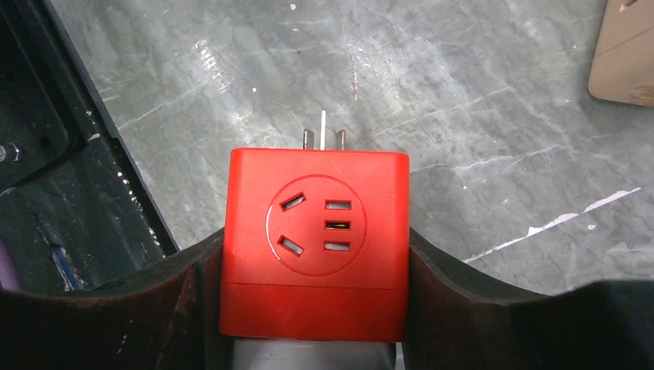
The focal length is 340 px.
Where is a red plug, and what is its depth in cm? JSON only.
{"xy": [314, 285], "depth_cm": 10.2}
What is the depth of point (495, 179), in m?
0.157
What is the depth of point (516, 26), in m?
0.149
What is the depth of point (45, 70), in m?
0.183
